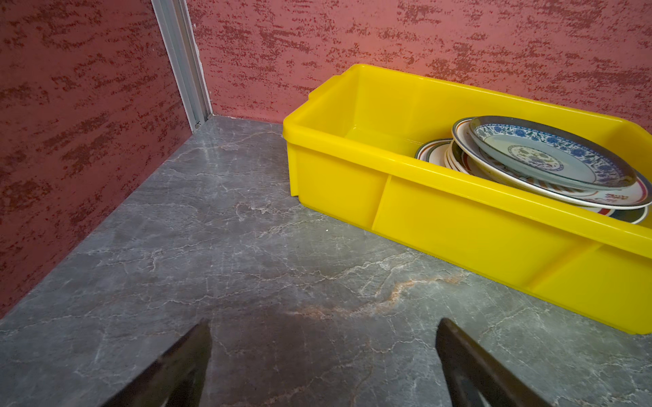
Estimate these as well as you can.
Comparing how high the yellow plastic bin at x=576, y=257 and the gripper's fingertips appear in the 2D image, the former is higher.
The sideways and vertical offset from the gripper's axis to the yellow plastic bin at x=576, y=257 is 18.8 centimetres right and 2.3 centimetres down.
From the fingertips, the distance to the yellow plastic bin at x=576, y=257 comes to 20.2 centimetres.
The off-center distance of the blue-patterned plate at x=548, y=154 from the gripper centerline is 27.1 centimetres right.
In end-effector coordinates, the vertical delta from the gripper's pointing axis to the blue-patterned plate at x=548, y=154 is 1.3 centimetres up.
